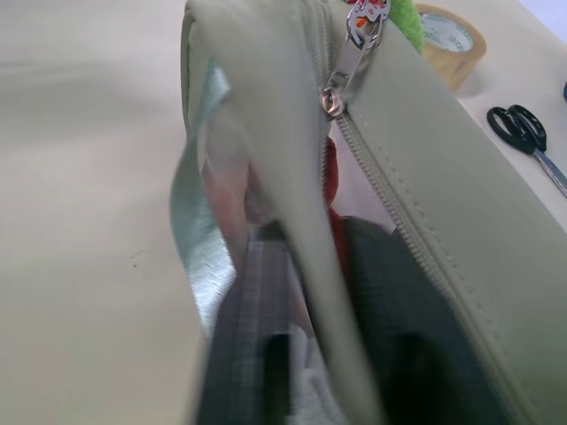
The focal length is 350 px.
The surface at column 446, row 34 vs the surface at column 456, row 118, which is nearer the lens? surface at column 456, row 118
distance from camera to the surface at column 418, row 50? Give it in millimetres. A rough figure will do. 118
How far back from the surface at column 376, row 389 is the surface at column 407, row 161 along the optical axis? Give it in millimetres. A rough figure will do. 31
